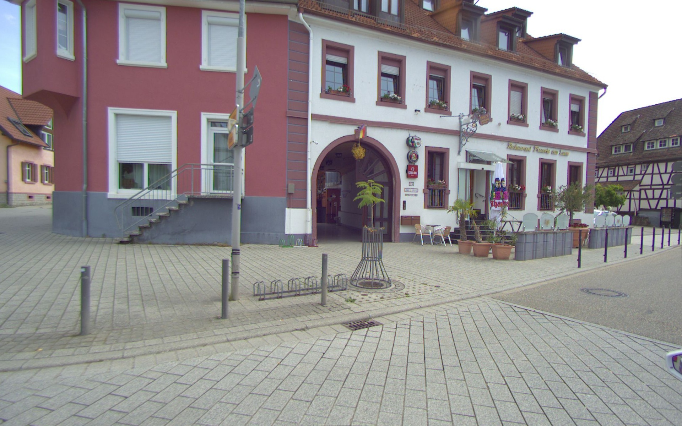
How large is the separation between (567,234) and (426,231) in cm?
489

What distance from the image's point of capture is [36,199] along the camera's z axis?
95.8 feet

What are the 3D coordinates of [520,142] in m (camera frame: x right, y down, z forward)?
(8.42, -3.32, 16.64)

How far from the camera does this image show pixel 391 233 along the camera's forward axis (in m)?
14.0

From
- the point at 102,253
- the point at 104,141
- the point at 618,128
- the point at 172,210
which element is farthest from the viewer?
the point at 618,128

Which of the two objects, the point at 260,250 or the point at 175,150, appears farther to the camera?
the point at 175,150

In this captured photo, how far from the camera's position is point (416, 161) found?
1424 centimetres

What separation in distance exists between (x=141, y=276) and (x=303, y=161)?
682 cm

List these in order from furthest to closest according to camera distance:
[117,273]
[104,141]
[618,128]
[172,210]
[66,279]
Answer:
1. [618,128]
2. [104,141]
3. [172,210]
4. [117,273]
5. [66,279]

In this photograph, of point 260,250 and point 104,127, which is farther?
point 104,127

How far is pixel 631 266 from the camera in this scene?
9622 mm

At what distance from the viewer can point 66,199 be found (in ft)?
38.2

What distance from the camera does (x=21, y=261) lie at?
7.30 m

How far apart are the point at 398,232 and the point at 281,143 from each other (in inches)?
224

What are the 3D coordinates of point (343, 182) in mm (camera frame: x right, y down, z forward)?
(-34, -2200, 24267)

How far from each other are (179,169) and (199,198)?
133 centimetres

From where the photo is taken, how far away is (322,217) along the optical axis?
29.6m

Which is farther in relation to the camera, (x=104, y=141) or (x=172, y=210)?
(x=104, y=141)

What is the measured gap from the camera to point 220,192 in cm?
1173

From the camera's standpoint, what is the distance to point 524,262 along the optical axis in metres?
9.59

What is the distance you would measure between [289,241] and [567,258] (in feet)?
28.8

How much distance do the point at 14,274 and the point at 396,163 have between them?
11403 mm

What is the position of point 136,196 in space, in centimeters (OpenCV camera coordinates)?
(-669, -61, 1132)
